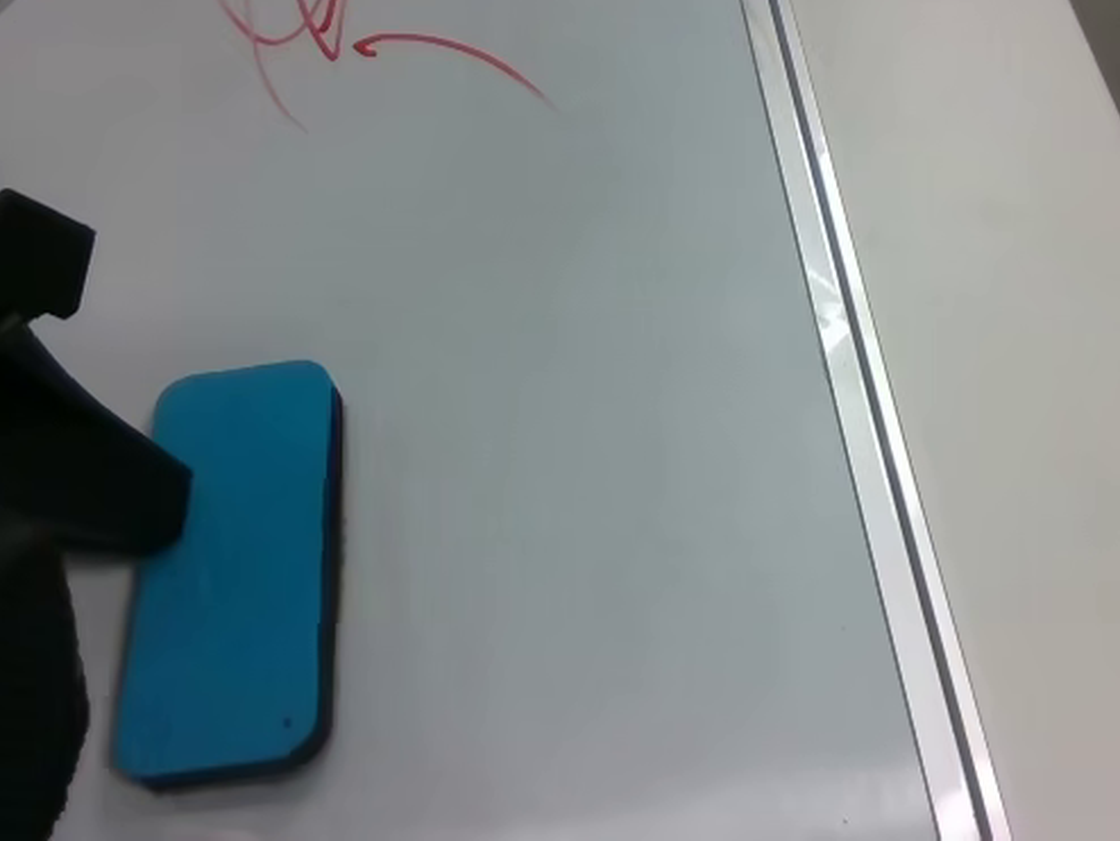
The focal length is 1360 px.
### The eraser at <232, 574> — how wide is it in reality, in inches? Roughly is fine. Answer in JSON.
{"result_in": 2}

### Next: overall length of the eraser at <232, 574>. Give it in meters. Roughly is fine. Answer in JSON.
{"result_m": 0.12}

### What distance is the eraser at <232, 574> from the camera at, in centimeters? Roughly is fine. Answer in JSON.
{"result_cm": 39}

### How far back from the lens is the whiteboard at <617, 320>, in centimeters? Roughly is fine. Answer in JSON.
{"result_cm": 45}

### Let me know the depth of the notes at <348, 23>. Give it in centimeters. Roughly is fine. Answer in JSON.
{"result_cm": 53}

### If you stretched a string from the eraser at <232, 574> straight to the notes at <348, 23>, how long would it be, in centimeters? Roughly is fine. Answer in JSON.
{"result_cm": 23}

